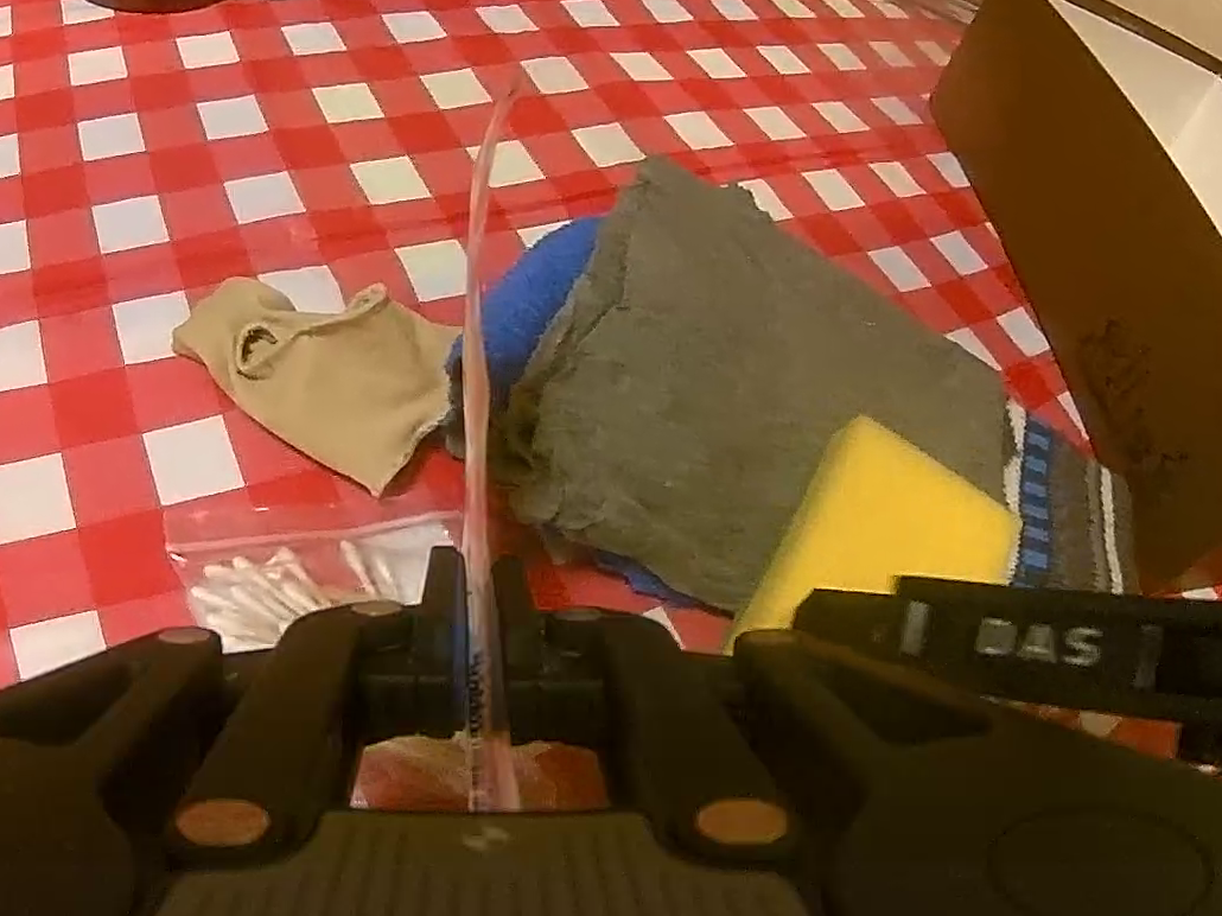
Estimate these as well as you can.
If this photo were printed on thin paper and viewed through the back against a light, would the beige sock at (348, 385) appear to the right or left of the yellow sponge? right
If the arm must approach the beige sock at (348, 385) from the side without crossing over the yellow sponge in the image, should it come from the left or right? left
